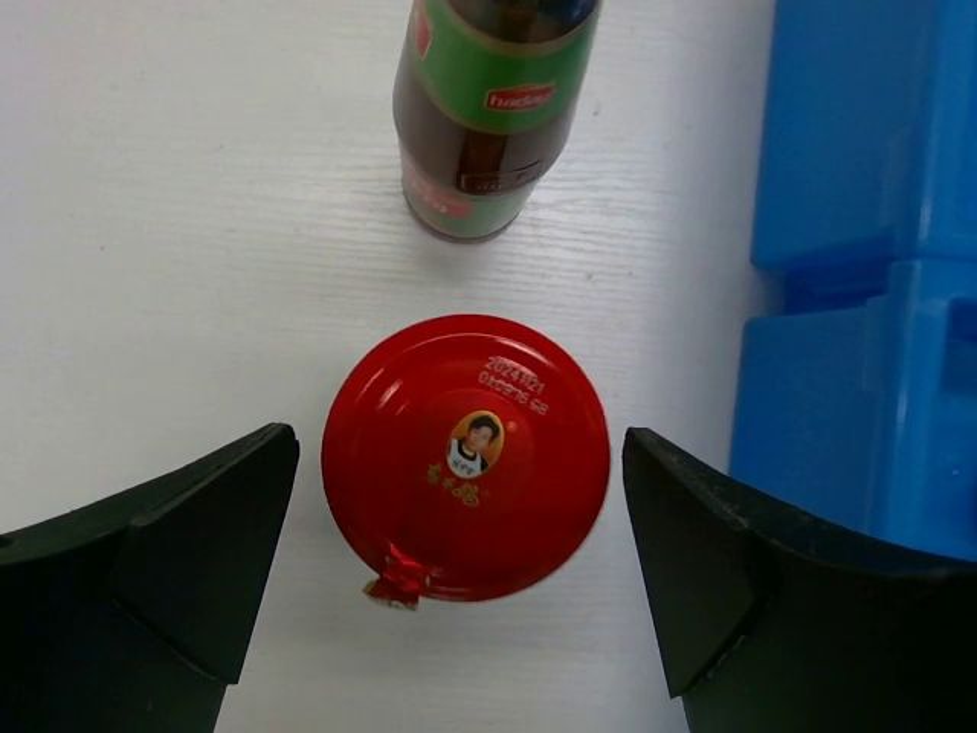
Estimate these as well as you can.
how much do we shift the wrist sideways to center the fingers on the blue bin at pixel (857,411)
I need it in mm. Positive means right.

125

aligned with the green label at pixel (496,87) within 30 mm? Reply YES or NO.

NO

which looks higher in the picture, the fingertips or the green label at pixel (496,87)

the green label at pixel (496,87)

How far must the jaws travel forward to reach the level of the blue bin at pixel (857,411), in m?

0.028

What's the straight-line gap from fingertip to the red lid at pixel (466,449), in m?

0.018

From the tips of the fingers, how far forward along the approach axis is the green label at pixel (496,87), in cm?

4.0

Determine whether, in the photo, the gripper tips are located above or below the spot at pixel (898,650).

above

